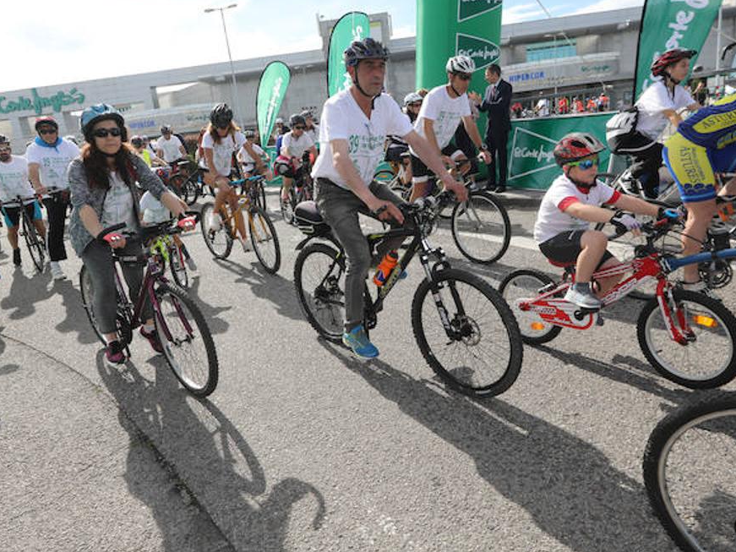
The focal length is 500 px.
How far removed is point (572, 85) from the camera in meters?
44.0

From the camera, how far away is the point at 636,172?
593 cm

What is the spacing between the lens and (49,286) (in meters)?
7.48

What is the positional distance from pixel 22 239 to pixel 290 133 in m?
7.69

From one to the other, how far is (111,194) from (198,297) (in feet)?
7.95

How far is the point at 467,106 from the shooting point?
6745mm

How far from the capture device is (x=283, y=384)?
3.88 meters

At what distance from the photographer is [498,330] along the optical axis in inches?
127

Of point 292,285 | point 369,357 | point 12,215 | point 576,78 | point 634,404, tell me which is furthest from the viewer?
point 576,78

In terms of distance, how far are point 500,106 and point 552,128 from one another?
102 centimetres

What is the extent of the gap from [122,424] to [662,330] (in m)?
3.78

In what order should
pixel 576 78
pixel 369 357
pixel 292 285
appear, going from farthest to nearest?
1. pixel 576 78
2. pixel 292 285
3. pixel 369 357

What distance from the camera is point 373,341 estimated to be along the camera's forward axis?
14.5ft

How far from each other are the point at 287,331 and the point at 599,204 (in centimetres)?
294

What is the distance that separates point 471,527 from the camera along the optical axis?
234 cm

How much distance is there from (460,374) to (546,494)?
3.81 ft

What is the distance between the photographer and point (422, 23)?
1058cm

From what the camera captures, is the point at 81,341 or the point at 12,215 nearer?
the point at 81,341

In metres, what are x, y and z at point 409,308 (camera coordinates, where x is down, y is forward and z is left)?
(0.32, 5.15, -0.42)

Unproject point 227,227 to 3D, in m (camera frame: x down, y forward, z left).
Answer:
(-0.74, 7.59, 2.12)

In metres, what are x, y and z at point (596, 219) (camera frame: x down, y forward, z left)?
(-0.36, 3.21, -1.45)

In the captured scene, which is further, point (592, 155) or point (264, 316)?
point (264, 316)
